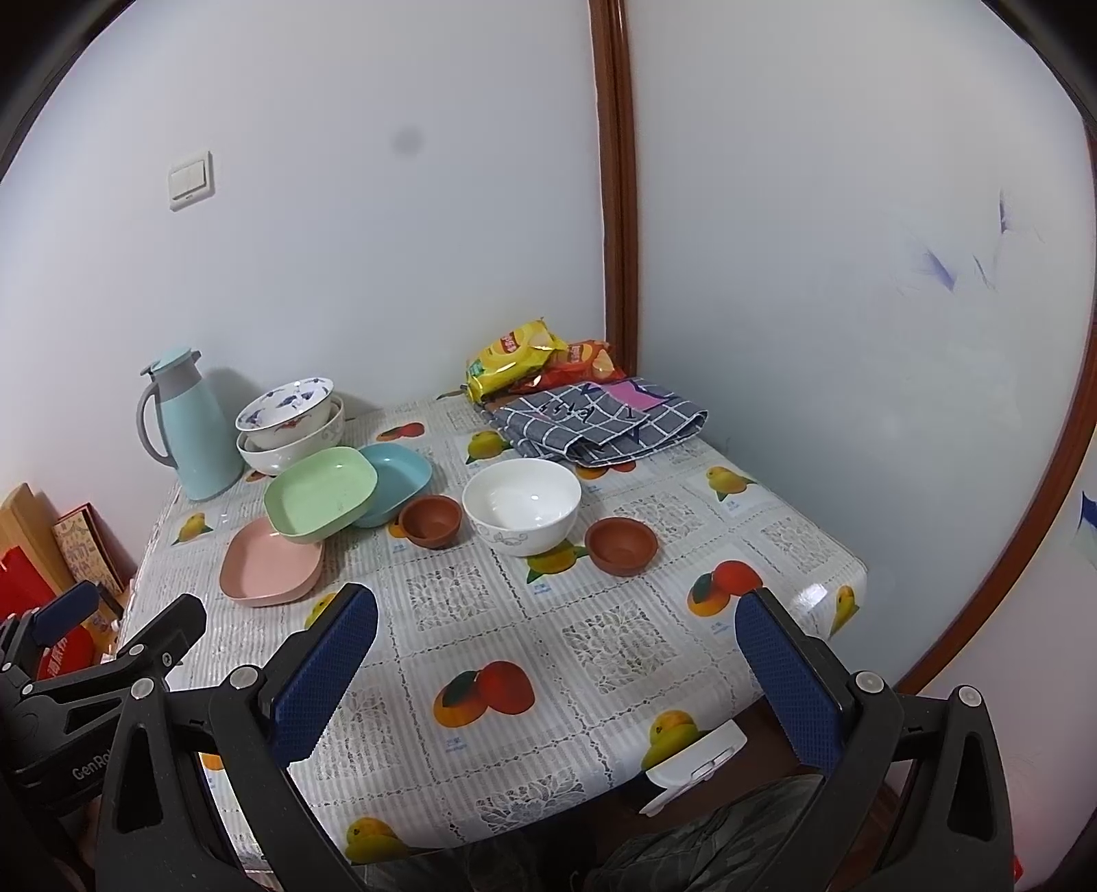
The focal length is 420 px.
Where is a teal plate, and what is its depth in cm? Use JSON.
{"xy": [405, 472], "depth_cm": 54.8}
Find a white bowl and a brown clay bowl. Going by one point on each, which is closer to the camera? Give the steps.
White bowl: pixel (520, 503), depth ≈ 47.9 cm
Brown clay bowl: pixel (622, 546), depth ≈ 42.7 cm
Comparison: 42.7 < 47.9
Closer to the camera: brown clay bowl
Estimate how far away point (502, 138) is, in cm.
60.3
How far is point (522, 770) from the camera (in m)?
0.250
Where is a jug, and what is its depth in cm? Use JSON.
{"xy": [199, 441], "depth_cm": 48.8}
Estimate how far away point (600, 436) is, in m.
0.562
